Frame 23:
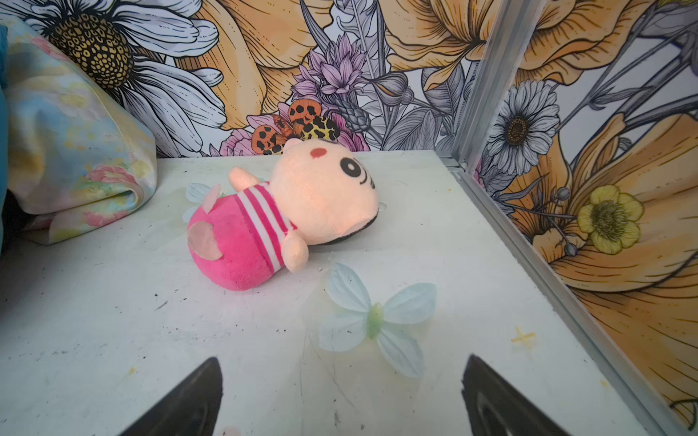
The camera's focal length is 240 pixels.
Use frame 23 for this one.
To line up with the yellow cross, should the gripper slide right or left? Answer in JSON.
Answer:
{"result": "right"}
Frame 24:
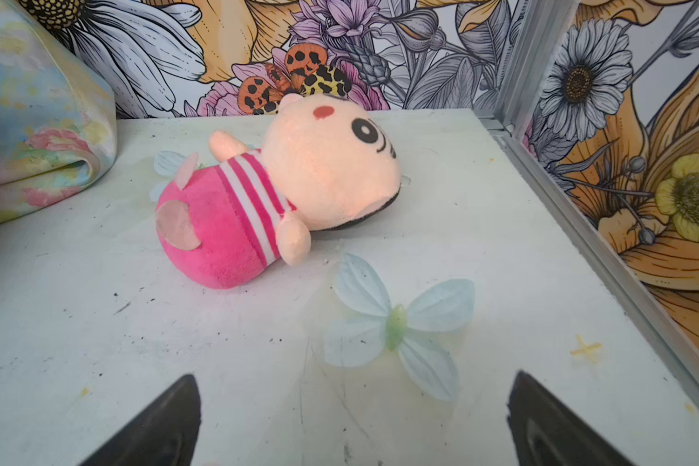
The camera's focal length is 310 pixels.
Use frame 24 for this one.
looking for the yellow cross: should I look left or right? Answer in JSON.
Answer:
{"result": "right"}
